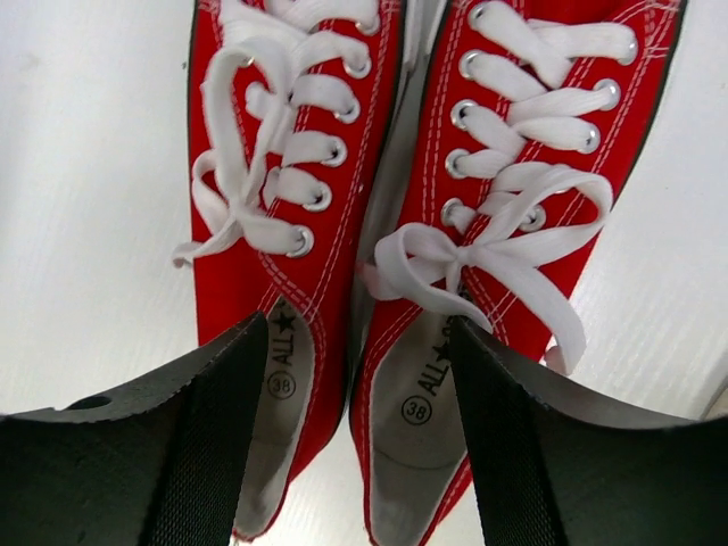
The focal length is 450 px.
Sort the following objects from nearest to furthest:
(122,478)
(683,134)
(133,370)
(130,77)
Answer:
(122,478)
(683,134)
(130,77)
(133,370)

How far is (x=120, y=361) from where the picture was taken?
22.5 centimetres

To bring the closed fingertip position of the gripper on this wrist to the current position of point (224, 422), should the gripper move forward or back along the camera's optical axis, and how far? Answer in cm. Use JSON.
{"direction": "back", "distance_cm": 4.4}

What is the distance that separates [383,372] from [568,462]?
8.8cm

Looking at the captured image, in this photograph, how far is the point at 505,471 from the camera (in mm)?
93

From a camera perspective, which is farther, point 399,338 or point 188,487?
point 399,338

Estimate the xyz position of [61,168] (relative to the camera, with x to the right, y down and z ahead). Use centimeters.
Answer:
(-14.7, -5.0, 21.3)

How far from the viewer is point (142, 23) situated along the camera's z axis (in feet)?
0.653

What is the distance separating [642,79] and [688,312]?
108mm

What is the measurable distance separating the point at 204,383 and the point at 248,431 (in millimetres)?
41

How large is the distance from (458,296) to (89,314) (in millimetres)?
190

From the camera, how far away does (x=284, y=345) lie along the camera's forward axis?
5.89 inches

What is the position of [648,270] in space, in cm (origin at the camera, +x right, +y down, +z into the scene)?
(12.3, -0.1, 19.2)

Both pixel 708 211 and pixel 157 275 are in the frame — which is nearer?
pixel 708 211

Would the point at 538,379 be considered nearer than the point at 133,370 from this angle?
Yes

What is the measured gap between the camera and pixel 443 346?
0.145m

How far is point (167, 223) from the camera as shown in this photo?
0.211m

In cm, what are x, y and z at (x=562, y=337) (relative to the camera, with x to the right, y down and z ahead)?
(6.2, 2.0, 14.0)

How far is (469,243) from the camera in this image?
0.464 ft

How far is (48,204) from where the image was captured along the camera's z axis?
21.7 centimetres

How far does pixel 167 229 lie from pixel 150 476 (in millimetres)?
163

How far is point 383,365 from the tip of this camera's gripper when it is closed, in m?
0.016

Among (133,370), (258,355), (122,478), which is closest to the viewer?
(122,478)

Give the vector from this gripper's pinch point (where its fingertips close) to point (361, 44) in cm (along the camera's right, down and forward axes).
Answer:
(0.1, -9.5, 0.0)

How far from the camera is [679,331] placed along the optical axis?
194 mm

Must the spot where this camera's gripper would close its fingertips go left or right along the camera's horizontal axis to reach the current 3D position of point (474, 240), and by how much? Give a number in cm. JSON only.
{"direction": "right", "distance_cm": 3.7}

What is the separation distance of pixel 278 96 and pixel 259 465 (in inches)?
4.67
